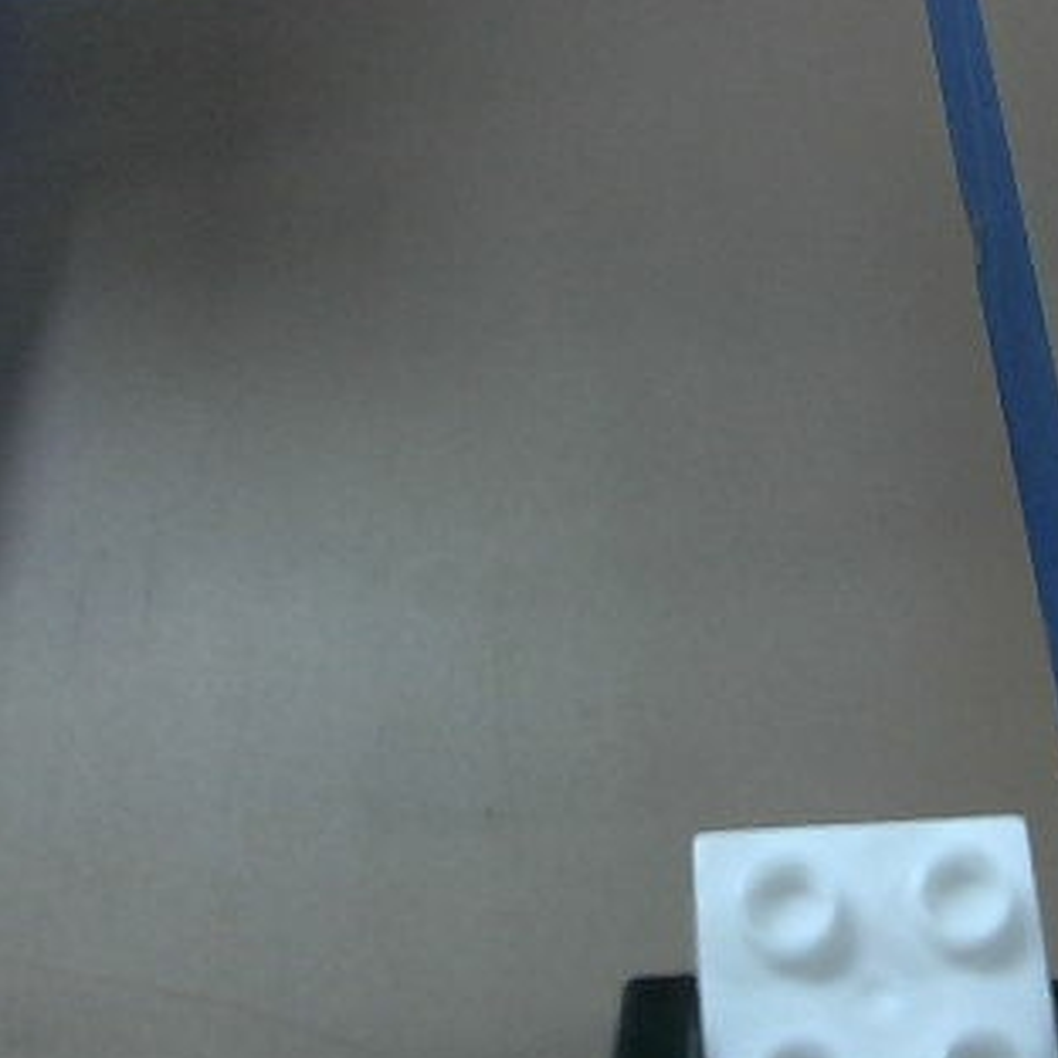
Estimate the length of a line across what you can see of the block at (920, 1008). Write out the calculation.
True size ≈ 3.1 cm
Endpoints: (705, 1020), (1050, 1001)
Size in pixels = √((1050 - 705)² + (1020 - 1001)²) = 346 px
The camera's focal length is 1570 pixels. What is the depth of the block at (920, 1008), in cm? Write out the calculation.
Depth = focal length · true size / size in pixels = 1570 · 3.1 / 346 = 14.1 cm
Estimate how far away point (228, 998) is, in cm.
22.7
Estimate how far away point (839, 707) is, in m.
0.241
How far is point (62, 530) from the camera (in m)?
0.260
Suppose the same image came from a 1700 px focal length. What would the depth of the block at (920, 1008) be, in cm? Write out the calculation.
Depth = focal length · true size / size in pixels = 1700 · 3.1 / 346 = 15.2 cm
